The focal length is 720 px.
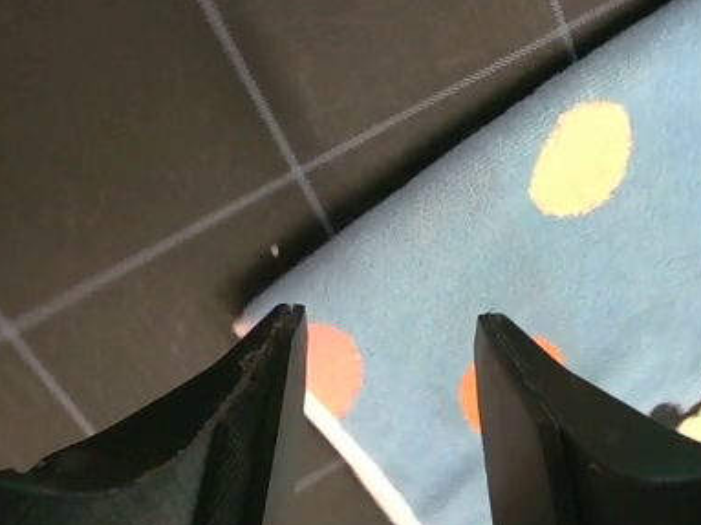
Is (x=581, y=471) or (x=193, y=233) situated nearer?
(x=581, y=471)

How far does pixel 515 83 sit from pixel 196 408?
0.188m

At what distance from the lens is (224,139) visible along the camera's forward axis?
0.754ft

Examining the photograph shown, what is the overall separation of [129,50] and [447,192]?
107 millimetres

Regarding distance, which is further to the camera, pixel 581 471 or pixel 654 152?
pixel 654 152

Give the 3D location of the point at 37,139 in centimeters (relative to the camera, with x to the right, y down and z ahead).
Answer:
(-9.2, -3.6, 21.8)

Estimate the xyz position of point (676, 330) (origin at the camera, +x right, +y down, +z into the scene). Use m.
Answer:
(0.133, 0.028, 0.285)

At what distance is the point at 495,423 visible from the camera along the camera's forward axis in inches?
4.70

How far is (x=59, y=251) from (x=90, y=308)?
21 mm

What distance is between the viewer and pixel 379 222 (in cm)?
23.4

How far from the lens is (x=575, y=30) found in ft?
0.794

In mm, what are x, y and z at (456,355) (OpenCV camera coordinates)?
(40, 34, 266)

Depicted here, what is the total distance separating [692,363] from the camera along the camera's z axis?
0.291m

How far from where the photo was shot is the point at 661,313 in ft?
0.920

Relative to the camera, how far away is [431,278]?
24.7 cm

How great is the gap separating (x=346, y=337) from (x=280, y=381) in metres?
0.127

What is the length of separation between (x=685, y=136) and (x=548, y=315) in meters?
0.084

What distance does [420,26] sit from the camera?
230 millimetres

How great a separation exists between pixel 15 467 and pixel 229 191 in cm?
11.8

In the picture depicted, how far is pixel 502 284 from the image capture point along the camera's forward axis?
26.0cm

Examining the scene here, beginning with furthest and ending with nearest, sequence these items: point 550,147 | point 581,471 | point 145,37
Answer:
point 550,147 > point 145,37 > point 581,471

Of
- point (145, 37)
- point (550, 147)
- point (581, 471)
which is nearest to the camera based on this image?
point (581, 471)

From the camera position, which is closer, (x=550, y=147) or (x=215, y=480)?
(x=215, y=480)
